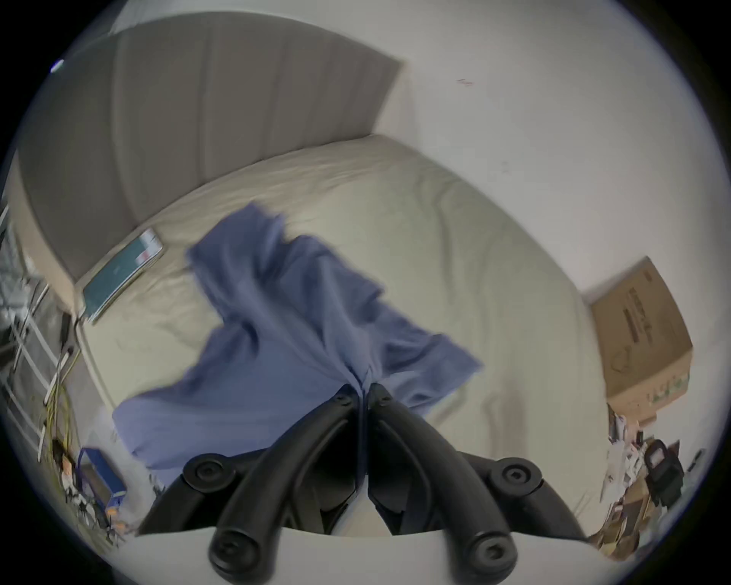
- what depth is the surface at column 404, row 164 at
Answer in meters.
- approx. 0.676 m
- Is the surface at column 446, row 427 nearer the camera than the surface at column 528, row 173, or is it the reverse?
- the surface at column 446, row 427
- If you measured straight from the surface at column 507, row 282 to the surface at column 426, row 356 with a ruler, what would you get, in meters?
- approx. 0.361 m
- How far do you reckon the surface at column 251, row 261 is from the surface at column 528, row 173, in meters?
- approx. 1.030 m
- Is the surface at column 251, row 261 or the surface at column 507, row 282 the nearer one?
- the surface at column 251, row 261
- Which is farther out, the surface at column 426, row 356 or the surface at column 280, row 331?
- the surface at column 426, row 356
